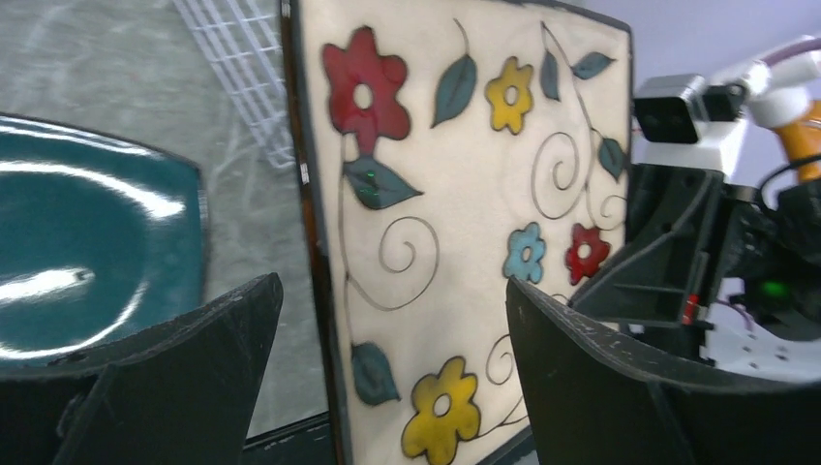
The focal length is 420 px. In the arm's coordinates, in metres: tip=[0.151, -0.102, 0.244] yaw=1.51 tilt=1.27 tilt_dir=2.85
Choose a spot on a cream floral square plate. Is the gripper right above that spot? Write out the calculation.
Cream floral square plate: at (460, 96)
Going straight down, the gripper lands at: (390, 284)
Error right in the picture: about 0.014 m
Error up in the picture: about 0.071 m
Picture right, in the arm's axes = (cos(yaw), sin(yaw)) = (cos(1.51), sin(1.51)) = (0.061, 0.998)
Picture up, in the arm's axes = (-sin(yaw), cos(yaw)) = (-0.998, 0.061)
Move = error right * picture right + error up * picture up = 0.014 * (0.061, 0.998) + 0.071 * (-0.998, 0.061) = (-0.070, 0.018) m
Goal = tip + move = (0.151, -0.102) + (-0.070, 0.018) = (0.081, -0.084) m
Length of the move = sqrt((-0.070)^2 + 0.018^2) = 0.072 m
Lined up (within 0.02 m)? 0.072 >= 0.02, so no
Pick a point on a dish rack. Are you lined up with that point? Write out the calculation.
Dish rack: at (229, 24)
Going straight down, the gripper lands at: (390, 284)
Error right in the picture: about -0.037 m
Error up in the picture: about 0.276 m
Picture right, in the arm's axes = (cos(yaw), sin(yaw)) = (cos(1.51), sin(1.51)) = (0.061, 0.998)
Picture up, in the arm's axes = (-sin(yaw), cos(yaw)) = (-0.998, 0.061)
Move = error right * picture right + error up * picture up = -0.037 * (0.061, 0.998) + 0.276 * (-0.998, 0.061) = (-0.278, -0.020) m
Goal = tip + move = (0.151, -0.102) + (-0.278, -0.020) = (-0.127, -0.122) m
Length of the move = sqrt((-0.278)^2 + (-0.020)^2) = 0.279 m
Lined up (within 0.02 m)? 0.279 >= 0.02, so no
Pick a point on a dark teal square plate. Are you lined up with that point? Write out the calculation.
Dark teal square plate: at (104, 212)
Going straight down, the gripper lands at: (390, 284)
Error right in the picture: about -0.095 m
Error up in the picture: about 0.070 m
Picture right, in the arm's axes = (cos(yaw), sin(yaw)) = (cos(1.51), sin(1.51)) = (0.061, 0.998)
Picture up, in the arm's axes = (-sin(yaw), cos(yaw)) = (-0.998, 0.061)
Move = error right * picture right + error up * picture up = -0.095 * (0.061, 0.998) + 0.070 * (-0.998, 0.061) = (-0.076, -0.091) m
Goal = tip + move = (0.151, -0.102) + (-0.076, -0.091) = (0.075, -0.193) m
Length of the move = sqrt((-0.076)^2 + (-0.091)^2) = 0.119 m
Lined up (within 0.02 m)? 0.119 >= 0.02, so no
